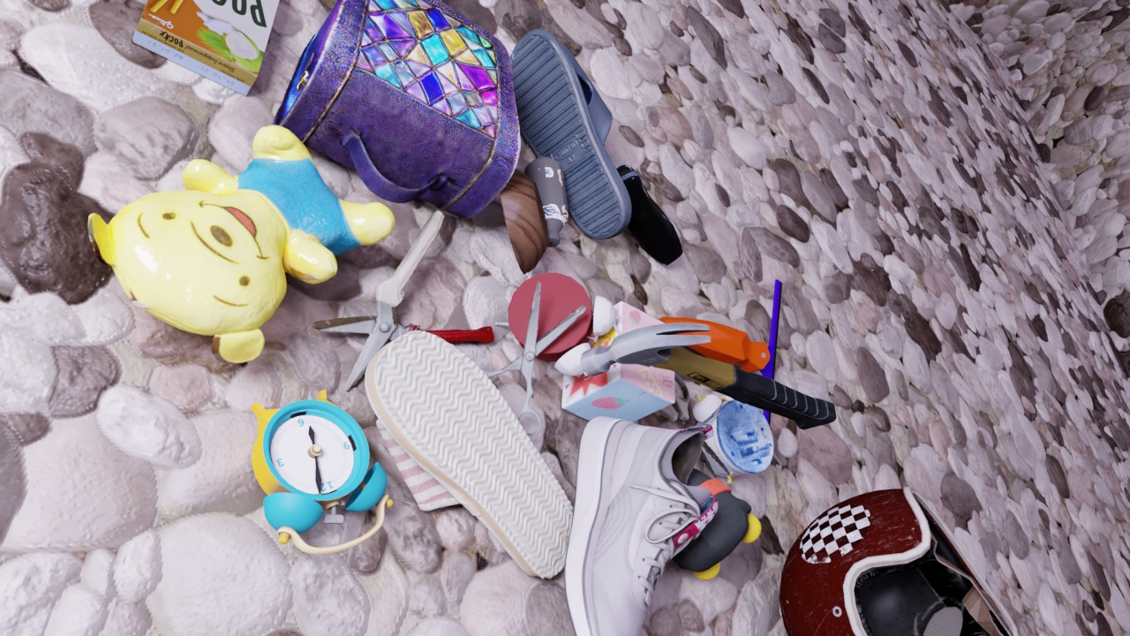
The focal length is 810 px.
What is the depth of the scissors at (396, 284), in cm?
75.2
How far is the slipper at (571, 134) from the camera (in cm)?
98.9
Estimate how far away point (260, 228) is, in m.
0.605
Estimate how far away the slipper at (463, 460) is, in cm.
71.5
